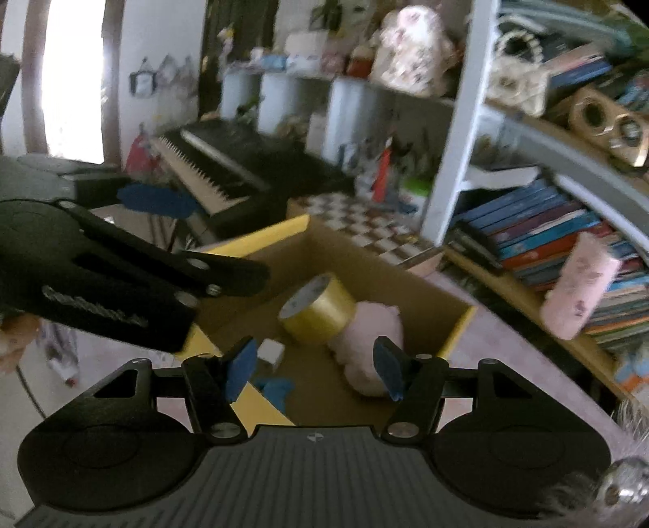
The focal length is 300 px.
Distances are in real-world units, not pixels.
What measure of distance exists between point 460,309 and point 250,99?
136.6cm

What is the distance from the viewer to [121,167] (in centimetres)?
203.1

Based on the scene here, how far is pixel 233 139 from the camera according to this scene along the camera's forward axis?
949mm

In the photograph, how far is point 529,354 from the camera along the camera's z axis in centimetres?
38.1

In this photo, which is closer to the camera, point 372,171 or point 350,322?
point 350,322

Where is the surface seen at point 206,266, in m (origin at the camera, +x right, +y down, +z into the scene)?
(-0.042, -0.002, 0.115)

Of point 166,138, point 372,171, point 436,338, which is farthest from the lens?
point 166,138

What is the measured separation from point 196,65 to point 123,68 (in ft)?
1.995

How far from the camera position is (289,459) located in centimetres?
4.8

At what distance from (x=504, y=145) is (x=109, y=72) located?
2529 millimetres

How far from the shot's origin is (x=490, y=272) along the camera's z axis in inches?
19.18

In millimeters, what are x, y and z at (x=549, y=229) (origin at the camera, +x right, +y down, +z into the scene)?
(411, -71, 407)

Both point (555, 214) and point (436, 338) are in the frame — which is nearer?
point (436, 338)

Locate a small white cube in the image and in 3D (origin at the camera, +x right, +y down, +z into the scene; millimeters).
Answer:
[271,352], at (-45, 88, 313)

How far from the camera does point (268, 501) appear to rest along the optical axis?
0.038m

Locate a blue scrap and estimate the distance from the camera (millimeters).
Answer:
(276, 389), 298 millimeters

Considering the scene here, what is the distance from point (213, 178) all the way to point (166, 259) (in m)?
0.698

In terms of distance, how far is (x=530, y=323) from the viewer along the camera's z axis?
0.460 meters

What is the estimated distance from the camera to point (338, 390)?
0.306 metres
